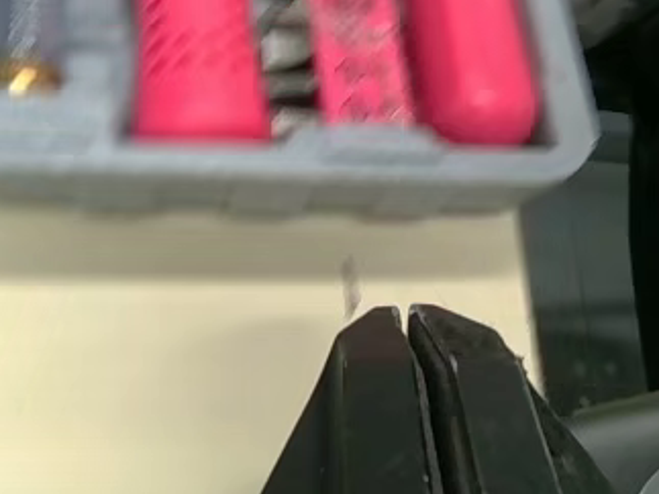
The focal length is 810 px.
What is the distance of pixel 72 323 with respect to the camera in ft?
0.411

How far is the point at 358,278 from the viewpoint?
0.464 feet

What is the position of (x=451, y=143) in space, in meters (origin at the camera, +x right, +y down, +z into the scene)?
(0.023, -0.019, 0.149)

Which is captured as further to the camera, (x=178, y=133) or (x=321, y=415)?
(x=178, y=133)

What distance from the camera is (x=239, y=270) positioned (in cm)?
13.5

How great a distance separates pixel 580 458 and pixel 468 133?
90 millimetres

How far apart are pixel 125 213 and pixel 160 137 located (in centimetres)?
1.4

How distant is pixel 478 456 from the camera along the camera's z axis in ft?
0.211

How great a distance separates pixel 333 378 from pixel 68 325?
0.209 feet

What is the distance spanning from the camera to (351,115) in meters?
0.139

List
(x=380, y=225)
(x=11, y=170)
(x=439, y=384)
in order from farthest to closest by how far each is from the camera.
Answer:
1. (x=380, y=225)
2. (x=11, y=170)
3. (x=439, y=384)

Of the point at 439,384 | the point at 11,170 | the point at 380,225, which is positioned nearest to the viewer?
the point at 439,384

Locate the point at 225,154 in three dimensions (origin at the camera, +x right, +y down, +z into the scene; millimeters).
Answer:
(-17, -15, 128)

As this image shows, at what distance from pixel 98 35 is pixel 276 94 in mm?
32

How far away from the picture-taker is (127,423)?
4.80 inches

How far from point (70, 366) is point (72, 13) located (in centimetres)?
6.1

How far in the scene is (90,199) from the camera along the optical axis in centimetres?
13.0

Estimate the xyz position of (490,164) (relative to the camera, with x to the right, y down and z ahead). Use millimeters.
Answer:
(29, -15, 144)

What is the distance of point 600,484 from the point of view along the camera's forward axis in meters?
0.065

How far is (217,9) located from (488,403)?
9.5cm

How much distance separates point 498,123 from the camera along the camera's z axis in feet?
0.483

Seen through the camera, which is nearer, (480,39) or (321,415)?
(321,415)

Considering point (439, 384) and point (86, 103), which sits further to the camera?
point (86, 103)
